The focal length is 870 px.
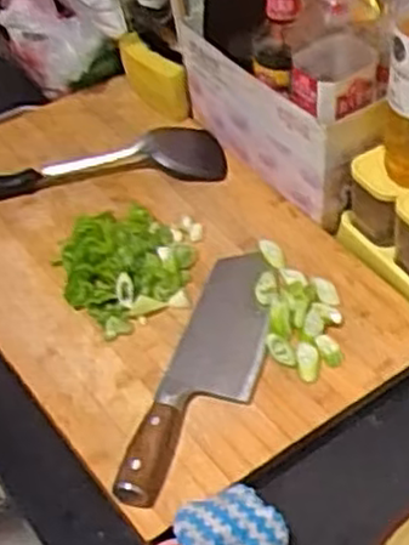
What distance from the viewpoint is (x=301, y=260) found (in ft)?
2.798

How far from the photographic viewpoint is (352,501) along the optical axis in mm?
892

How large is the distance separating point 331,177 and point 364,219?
5.3cm

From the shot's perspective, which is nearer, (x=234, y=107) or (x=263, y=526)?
(x=263, y=526)

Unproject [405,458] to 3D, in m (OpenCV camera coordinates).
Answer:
(0.213, 0.196, 0.892)

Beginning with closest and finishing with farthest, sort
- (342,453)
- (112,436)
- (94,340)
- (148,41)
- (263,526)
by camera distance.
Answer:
(263,526)
(112,436)
(94,340)
(342,453)
(148,41)

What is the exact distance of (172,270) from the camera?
0.837 meters

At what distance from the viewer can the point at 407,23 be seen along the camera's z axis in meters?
0.742

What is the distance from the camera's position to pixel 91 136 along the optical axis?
1.020 m

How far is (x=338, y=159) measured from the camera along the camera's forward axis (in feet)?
2.712

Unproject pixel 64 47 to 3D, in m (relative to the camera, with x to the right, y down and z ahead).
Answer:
(-0.157, -0.253, 1.038)

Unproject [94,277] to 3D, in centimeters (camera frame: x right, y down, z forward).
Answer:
(-10.4, 0.6, 84.0)

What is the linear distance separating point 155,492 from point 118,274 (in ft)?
0.763

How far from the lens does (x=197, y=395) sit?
0.742 m

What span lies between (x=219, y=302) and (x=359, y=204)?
0.170 m

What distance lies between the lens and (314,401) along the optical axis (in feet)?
2.424

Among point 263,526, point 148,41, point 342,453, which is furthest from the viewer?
point 148,41

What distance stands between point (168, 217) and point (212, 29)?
0.630 feet

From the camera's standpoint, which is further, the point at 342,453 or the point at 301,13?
the point at 342,453

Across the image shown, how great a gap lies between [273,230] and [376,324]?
15.4 cm

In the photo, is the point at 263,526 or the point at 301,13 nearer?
the point at 263,526

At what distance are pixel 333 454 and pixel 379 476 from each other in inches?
2.18

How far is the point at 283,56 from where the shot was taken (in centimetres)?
84.5
